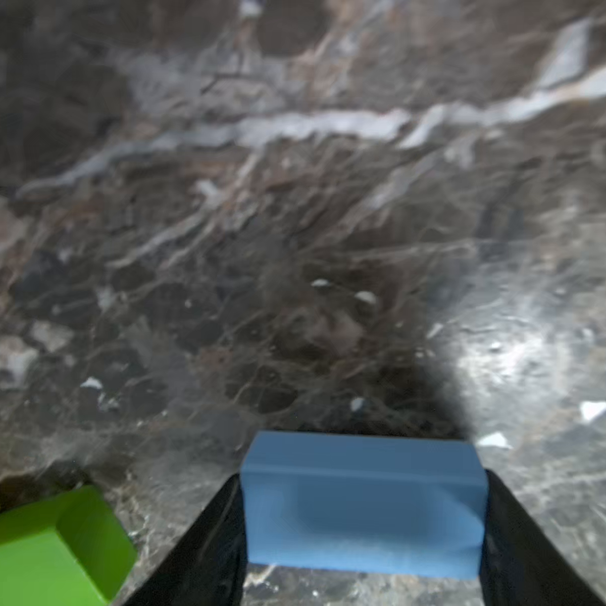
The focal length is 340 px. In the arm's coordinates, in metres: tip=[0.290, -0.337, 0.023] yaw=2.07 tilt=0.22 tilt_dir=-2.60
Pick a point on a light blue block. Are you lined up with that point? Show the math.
Light blue block: at (360, 503)
Spot straight below the gripper: (354, 486)
Gap right in the image: about 0.002 m
Gap up in the image: about 0.009 m (measured parallel to the ground, though from here the point appears below the landing spot)
Image right, in the arm's axes = (cos(yaw), sin(yaw)) = (cos(2.07), sin(2.07)) = (-0.479, 0.878)
Image up, in the arm's axes = (-sin(yaw), cos(yaw)) = (-0.878, -0.479)
Move = gap right * image right + gap up * image up = 0.002 * (-0.479, 0.878) + 0.009 * (-0.878, -0.479) = (-0.009, -0.003) m
Goal = tip + move = (0.290, -0.337) + (-0.009, -0.003) = (0.281, -0.340) m
Distance to move = sqrt((-0.009)^2 + (-0.003)^2) = 0.009 m
Lined up (within 0.02 m)? 0.009 < 0.02, so yes
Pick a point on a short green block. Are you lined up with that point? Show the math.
Short green block: at (54, 552)
Spot straight below the gripper: (354, 486)
Gap right in the image: about -0.082 m
Gap up in the image: about -0.015 m
Image right, in the arm's axes = (cos(yaw), sin(yaw)) = (cos(2.07), sin(2.07)) = (-0.479, 0.878)
Image up, in the arm's axes = (-sin(yaw), cos(yaw)) = (-0.878, -0.479)
Move = gap right * image right + gap up * image up = -0.082 * (-0.479, 0.878) + (-0.015) * (-0.878, -0.479) = (0.052, -0.065) m
Goal = tip + move = (0.290, -0.337) + (0.052, -0.065) = (0.342, -0.402) m
Distance to move = sqrt(0.052^2 + (-0.065)^2) = 0.083 m
Lined up (within 0.02 m)? 0.083 >= 0.02, so no
